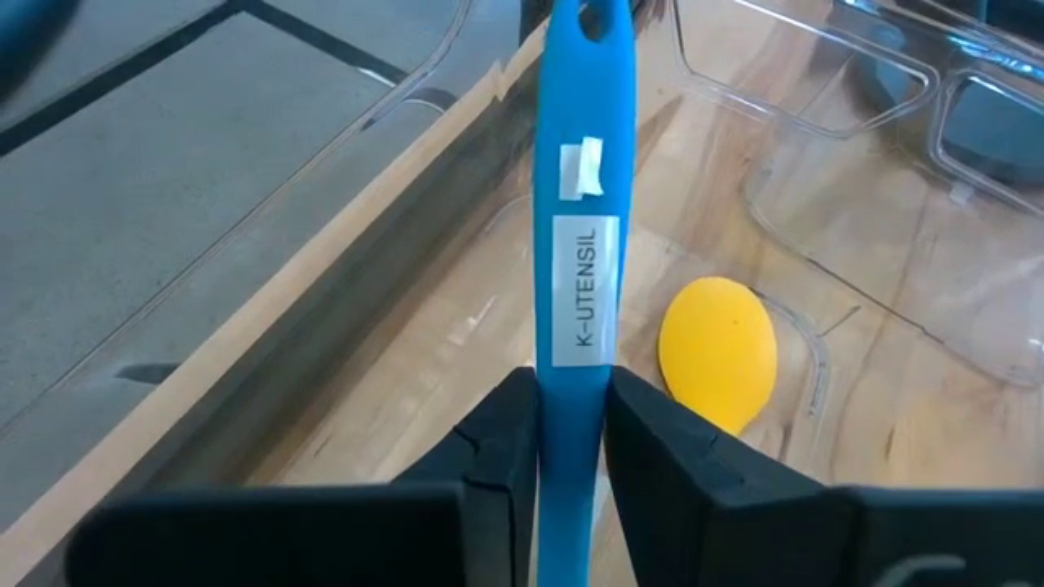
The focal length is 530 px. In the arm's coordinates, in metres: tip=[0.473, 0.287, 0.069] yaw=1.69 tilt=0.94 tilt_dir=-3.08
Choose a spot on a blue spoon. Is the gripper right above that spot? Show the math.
Blue spoon: at (575, 245)
Going straight down, the gripper lands at: (574, 390)
Error right in the image ≈ -0.005 m
Error up in the image ≈ 0.008 m
Image right, in the arm's axes = (cos(yaw), sin(yaw)) = (cos(1.69), sin(1.69)) = (-0.119, 0.993)
Image up, in the arm's axes = (-sin(yaw), cos(yaw)) = (-0.993, -0.119)
Move = error right * image right + error up * image up = -0.005 * (-0.119, 0.993) + 0.008 * (-0.993, -0.119) = (-0.007, -0.006) m
Target = tip + move = (0.473, 0.287) + (-0.007, -0.006) = (0.466, 0.281) m
Distance to move = sqrt((-0.007)^2 + (-0.006)^2) = 0.009 m
Lined up (within 0.02 m)? 0.009 < 0.02, so yes
